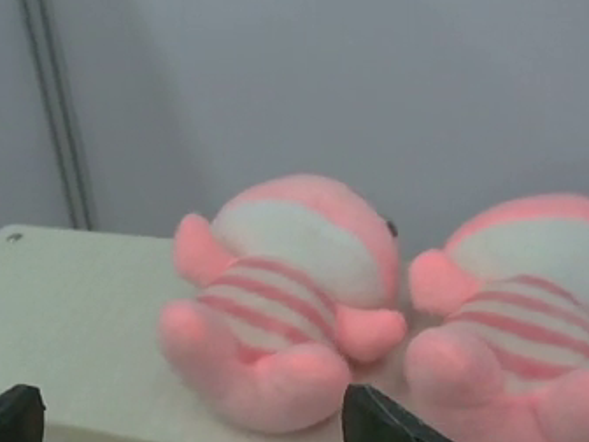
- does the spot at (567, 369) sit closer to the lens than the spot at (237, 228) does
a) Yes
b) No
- a
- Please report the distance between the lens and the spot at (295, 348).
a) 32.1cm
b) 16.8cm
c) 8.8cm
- a
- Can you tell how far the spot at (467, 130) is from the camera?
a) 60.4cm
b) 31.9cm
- a
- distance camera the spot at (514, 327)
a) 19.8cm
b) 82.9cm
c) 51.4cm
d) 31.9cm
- d
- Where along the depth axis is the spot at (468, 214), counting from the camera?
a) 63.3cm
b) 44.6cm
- a
